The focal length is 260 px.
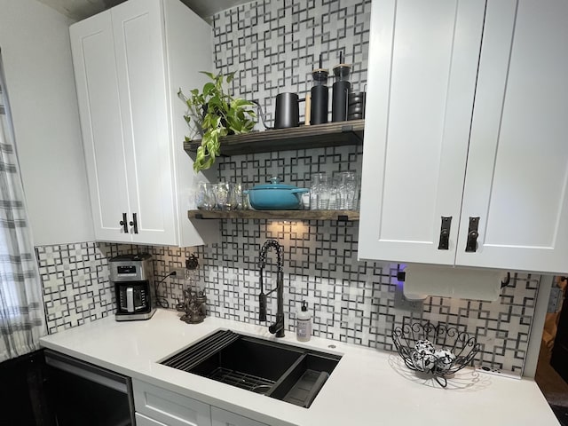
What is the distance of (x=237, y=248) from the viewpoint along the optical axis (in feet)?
5.01

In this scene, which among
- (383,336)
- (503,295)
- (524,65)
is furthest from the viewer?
(383,336)

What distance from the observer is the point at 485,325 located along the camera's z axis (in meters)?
1.08

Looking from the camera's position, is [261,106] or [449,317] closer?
[449,317]

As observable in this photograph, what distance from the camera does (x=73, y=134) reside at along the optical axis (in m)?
1.51

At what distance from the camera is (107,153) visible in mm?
1435

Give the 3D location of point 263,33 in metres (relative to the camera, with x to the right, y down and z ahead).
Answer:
(-0.11, -0.95, 1.35)

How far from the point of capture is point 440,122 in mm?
817

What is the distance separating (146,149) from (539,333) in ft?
6.28

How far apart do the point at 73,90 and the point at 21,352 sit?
146cm

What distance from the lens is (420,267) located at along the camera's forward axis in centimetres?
102

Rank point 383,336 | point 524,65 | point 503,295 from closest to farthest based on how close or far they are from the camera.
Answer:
point 524,65 → point 503,295 → point 383,336

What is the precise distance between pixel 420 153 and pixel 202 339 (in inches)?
53.8

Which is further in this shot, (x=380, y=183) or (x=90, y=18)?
(x=90, y=18)

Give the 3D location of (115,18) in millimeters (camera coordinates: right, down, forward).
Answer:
(-846, -980, 1286)

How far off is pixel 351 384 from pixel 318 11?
5.43 feet

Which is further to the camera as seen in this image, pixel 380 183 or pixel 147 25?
pixel 147 25

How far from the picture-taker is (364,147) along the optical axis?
2.99 feet

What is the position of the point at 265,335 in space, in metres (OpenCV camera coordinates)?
(-0.10, 0.68, 1.41)

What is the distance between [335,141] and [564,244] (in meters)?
0.82

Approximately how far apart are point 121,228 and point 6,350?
77cm

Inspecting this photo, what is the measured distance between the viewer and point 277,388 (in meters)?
1.01

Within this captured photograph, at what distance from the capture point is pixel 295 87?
1.32m
